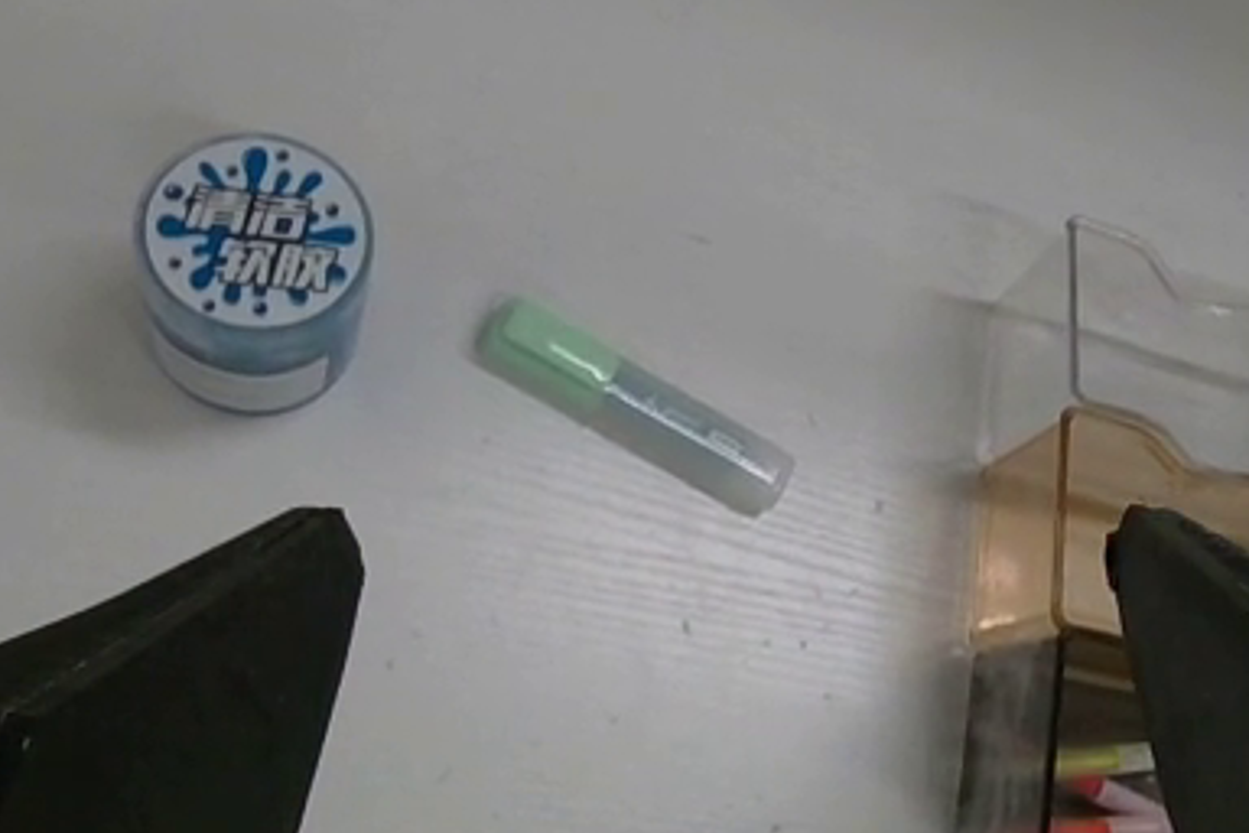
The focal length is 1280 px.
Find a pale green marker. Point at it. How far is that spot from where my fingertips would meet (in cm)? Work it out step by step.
Where the fingertips would meet: at (732, 535), depth ≈ 14.9 cm
Pale green marker: at (531, 346), depth ≈ 43.0 cm
Forward = object depth − fingertip depth = 43.0 − 14.9 = 28.1 cm
Right of the fingertips ≈ -7.9 cm
Down from the fingertips ≈ -3.3 cm
Straight-line distance = √(forward² + right² + down²) = √(28.1² + (-7.9)² + (-3.3)²) = 29.4 cm
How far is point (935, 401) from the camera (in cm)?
50.2
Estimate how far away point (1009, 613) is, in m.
0.449
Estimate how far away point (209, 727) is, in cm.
11.2
